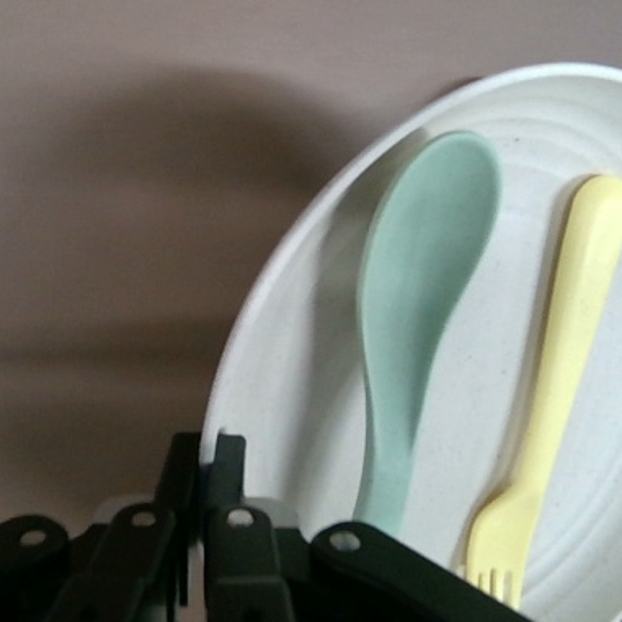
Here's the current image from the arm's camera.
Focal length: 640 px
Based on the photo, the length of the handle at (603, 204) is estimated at 0.096 metres.
